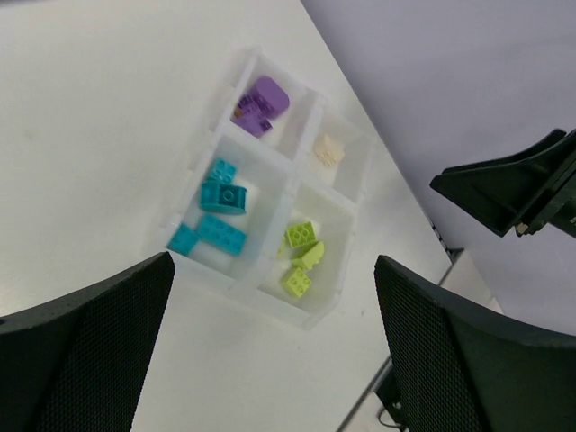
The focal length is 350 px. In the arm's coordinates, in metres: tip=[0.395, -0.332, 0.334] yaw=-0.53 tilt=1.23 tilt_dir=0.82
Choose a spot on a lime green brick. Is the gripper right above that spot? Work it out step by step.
Lime green brick: at (297, 283)
Where the gripper would land: (139, 298)
Gap right in the picture: about 0.210 m
Gap up in the picture: about 0.031 m
Picture right, in the arm's axes = (cos(yaw), sin(yaw)) = (cos(-0.53), sin(-0.53)) = (0.863, -0.506)
Picture up, in the arm's axes = (-sin(yaw), cos(yaw)) = (0.506, 0.863)
Move = gap right * picture right + gap up * picture up = 0.210 * (0.863, -0.506) + 0.031 * (0.506, 0.863) = (0.197, -0.080) m
Target = tip + move = (0.395, -0.332) + (0.197, -0.080) = (0.592, -0.412) m
Distance to move = sqrt(0.197^2 + (-0.080)^2) = 0.213 m
Lined up (within 0.02 m)? 0.213 >= 0.02, so no
